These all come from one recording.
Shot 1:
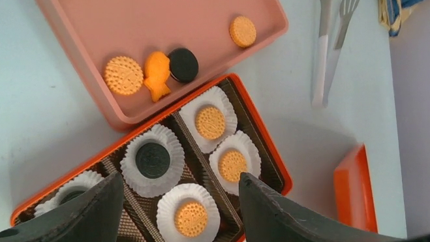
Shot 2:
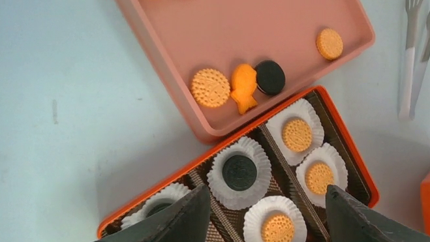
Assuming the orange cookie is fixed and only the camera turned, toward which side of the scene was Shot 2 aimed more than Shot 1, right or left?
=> left
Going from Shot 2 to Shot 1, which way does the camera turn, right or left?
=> right
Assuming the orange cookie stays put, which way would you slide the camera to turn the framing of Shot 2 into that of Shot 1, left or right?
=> right
